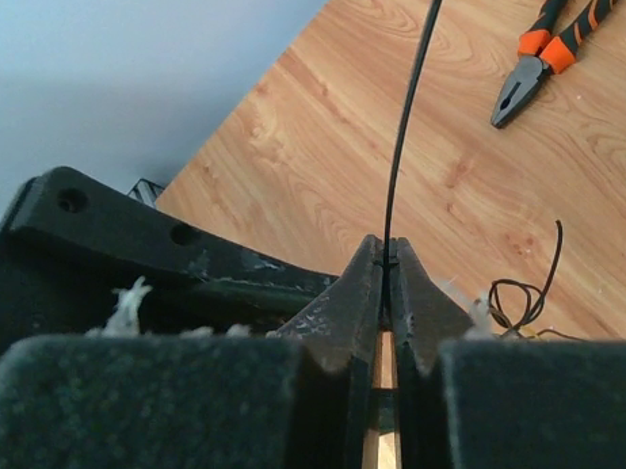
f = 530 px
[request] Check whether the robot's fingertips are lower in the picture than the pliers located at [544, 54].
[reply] Yes
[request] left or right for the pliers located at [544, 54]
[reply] Right
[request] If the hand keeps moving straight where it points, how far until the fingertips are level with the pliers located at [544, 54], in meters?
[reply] 0.284 metres
